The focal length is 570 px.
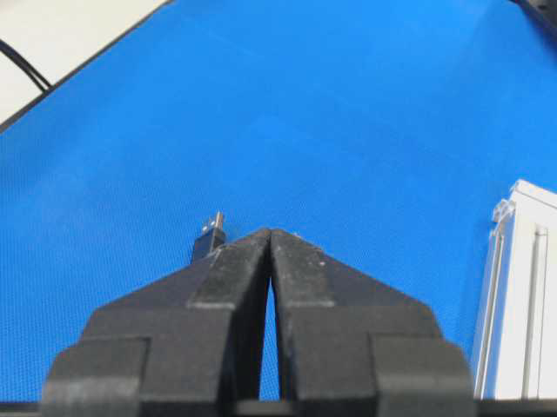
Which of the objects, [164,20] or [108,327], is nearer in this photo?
[108,327]

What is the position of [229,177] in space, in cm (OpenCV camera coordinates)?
(-2.5, -2.2, 31.5)

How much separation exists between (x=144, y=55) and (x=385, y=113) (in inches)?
6.54

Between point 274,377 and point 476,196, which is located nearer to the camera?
point 274,377

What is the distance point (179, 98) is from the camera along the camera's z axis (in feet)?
1.156

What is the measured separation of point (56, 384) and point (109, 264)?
190mm

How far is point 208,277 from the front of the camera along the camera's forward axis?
11.1 cm

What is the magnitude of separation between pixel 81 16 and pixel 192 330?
37.1 centimetres

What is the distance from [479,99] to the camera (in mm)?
422

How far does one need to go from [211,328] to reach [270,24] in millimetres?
379

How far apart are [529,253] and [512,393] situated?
0.084 metres

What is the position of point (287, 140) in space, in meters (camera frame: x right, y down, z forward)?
(0.008, -0.047, 0.345)

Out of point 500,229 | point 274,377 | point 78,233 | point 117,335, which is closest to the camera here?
point 117,335

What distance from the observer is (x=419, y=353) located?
0.080 meters

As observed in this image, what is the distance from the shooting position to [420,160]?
35.8 centimetres

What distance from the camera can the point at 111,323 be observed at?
0.090 m

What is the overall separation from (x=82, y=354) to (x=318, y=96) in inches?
12.70

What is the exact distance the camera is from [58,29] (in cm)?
38.4

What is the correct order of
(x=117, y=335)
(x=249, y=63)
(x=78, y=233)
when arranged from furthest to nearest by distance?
(x=249, y=63)
(x=78, y=233)
(x=117, y=335)

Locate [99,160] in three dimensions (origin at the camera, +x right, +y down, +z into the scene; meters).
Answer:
(-0.094, -0.030, 0.305)

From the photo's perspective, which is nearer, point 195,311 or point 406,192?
point 195,311

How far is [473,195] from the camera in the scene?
347 millimetres

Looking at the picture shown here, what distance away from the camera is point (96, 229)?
275 millimetres
